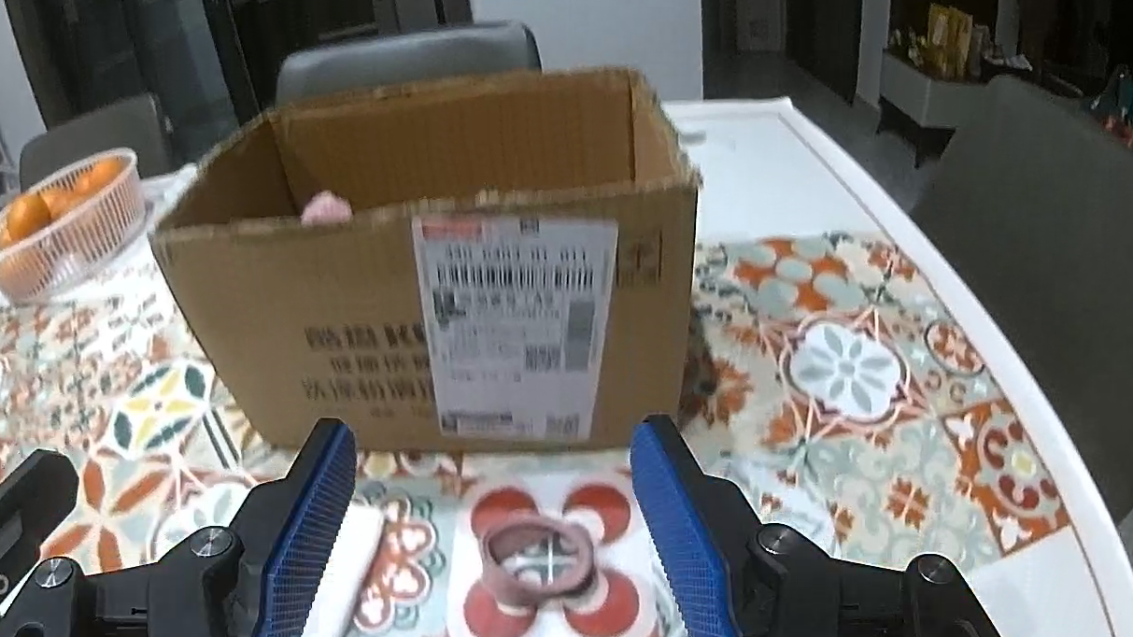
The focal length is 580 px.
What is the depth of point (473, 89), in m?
0.316
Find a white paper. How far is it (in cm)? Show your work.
Position in the image: (516, 295)
Endpoints: (425, 324), (605, 331)
Span in pixels = √((605 − 425)² + (331 − 324)²) = 180 px
True span ≈ 7.3 cm
Depth = focal length × true span / span in pixels = 580 × 7.3 / 180 = 23.5 cm
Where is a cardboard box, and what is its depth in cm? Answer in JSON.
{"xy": [314, 321], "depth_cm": 23.8}
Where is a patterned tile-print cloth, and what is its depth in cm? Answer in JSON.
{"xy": [833, 392], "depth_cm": 28.1}
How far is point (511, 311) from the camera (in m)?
0.225
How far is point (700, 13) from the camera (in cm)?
129.0
